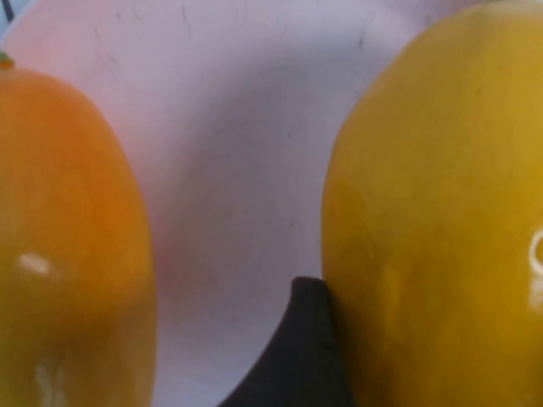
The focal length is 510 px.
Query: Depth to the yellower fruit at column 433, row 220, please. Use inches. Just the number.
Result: 3.2
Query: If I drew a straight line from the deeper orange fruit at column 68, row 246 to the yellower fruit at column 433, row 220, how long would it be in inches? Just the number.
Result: 2.9
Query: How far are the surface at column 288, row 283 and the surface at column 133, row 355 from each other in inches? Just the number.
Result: 2.3
